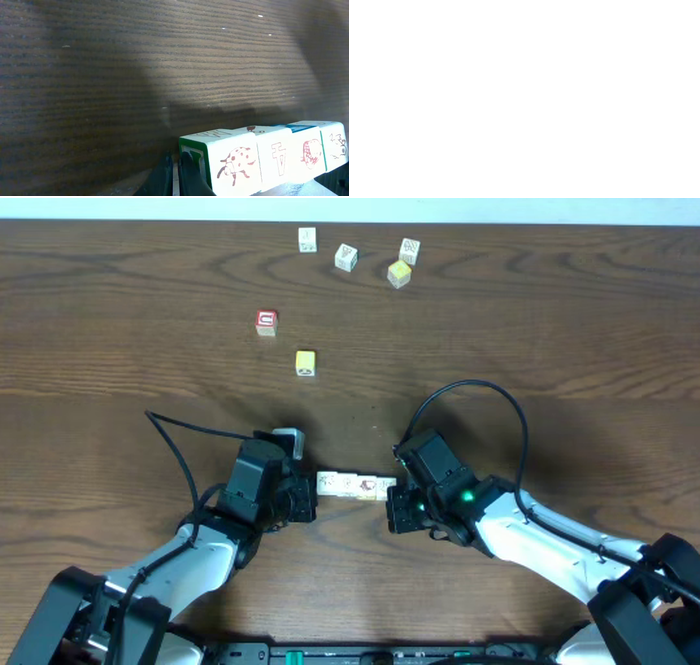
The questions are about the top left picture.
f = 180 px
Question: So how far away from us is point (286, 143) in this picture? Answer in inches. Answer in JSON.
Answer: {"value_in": 3.8}

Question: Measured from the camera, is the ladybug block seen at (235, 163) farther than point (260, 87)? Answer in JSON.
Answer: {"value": false}

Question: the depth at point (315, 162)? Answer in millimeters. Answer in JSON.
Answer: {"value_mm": 105}

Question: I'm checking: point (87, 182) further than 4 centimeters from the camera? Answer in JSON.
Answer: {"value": true}

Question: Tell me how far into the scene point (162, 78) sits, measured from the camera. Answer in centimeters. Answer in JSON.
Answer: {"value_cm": 10.2}

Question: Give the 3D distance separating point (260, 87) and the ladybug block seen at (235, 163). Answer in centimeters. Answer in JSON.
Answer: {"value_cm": 7.6}

